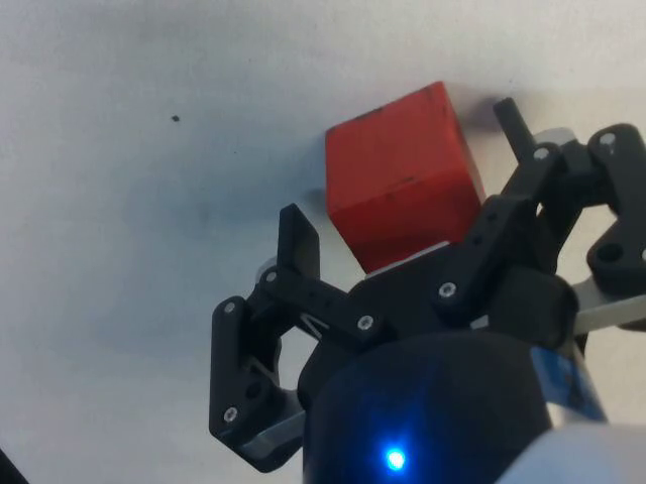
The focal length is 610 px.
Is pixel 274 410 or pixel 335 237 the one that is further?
pixel 335 237

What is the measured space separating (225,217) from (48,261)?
92mm

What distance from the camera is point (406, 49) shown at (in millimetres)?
221

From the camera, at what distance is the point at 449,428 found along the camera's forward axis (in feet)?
0.345

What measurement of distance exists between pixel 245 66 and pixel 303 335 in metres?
0.161

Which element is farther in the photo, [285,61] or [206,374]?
[206,374]

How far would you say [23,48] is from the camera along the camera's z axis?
0.221 metres

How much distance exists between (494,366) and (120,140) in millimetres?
189

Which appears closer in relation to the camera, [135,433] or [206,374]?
[206,374]

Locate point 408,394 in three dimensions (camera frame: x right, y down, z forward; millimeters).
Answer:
(15, 26, 114)

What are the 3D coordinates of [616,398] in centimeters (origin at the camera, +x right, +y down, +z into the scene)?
(18.3, 9.2, 38.9)

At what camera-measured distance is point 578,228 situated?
0.284m

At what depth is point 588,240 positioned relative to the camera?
0.948 feet

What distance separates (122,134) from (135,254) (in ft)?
0.224

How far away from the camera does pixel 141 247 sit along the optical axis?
0.291m

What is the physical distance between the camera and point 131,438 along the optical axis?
1.370 feet

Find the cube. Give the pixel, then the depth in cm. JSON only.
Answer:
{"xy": [403, 176], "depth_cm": 20.4}

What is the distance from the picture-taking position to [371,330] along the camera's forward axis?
0.138 meters
